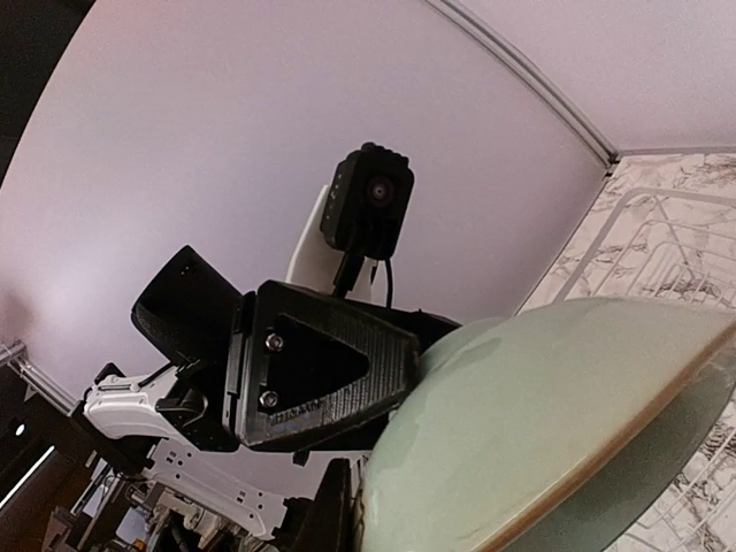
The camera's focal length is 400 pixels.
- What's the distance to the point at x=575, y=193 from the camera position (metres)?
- The depth is 0.635 m.
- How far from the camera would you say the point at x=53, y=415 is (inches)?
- Around 28.2 in.
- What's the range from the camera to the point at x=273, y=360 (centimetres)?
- About 13.9 cm from the camera.
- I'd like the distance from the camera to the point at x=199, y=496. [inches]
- 17.0 in, roughly.
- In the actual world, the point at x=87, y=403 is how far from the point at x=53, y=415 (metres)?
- About 0.587 m apart.
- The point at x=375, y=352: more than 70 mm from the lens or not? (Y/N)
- Y
